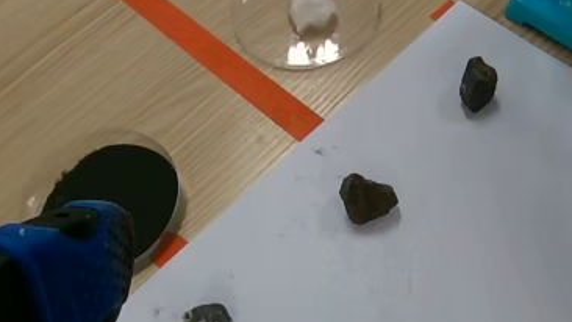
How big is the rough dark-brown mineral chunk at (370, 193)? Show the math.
Actual span ~ 2.4 cm
Endpoints: (344, 205), (389, 185)
Span in pixels = sqrt((389 - 344)**2 + (205 - 185)**2) = 49 px
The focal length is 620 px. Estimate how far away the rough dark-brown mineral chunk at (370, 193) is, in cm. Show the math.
Distance = focal length * actual span / span in pixels = 620 * 2.4 / 49 = 30.4 cm
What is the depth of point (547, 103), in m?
0.335
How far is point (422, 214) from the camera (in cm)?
31.2
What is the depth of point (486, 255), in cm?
30.0
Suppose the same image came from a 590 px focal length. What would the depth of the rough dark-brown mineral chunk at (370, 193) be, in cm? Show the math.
Distance = focal length * actual span / span in pixels = 590 * 2.4 / 49 = 28.9 cm
